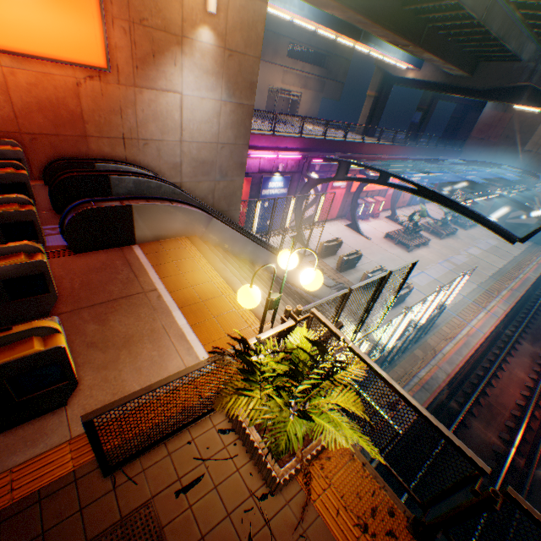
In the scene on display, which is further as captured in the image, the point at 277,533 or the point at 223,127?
the point at 223,127

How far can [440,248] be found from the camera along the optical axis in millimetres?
26219

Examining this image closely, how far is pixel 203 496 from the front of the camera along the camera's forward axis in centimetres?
292

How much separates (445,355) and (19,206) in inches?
698

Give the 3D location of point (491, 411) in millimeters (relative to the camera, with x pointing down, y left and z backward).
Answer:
(7040, -11058, -13531)

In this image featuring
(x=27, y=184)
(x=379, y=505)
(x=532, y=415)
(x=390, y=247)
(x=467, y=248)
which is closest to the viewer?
(x=379, y=505)

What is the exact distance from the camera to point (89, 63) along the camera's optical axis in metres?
7.29

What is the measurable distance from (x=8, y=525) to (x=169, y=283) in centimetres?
372

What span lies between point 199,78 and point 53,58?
13.3ft

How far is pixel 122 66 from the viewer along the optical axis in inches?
310

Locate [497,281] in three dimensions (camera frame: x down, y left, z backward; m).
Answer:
(0.95, -18.98, -22.62)

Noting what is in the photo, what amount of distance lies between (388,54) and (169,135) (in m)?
26.5

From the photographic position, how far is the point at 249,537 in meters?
2.73

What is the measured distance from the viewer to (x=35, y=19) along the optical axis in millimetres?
6359

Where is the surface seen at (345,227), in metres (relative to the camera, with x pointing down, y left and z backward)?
(-4.08, -7.14, -25.83)

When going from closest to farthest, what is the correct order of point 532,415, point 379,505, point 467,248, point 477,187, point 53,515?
1. point 53,515
2. point 379,505
3. point 532,415
4. point 477,187
5. point 467,248

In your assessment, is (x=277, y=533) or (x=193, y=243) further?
(x=193, y=243)

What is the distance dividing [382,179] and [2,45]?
50.1ft

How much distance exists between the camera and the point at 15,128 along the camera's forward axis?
7266 mm

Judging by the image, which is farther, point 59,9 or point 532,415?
point 532,415

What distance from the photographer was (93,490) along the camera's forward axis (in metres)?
2.79

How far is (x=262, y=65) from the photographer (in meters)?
34.8

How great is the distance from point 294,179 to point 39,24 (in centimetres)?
1590
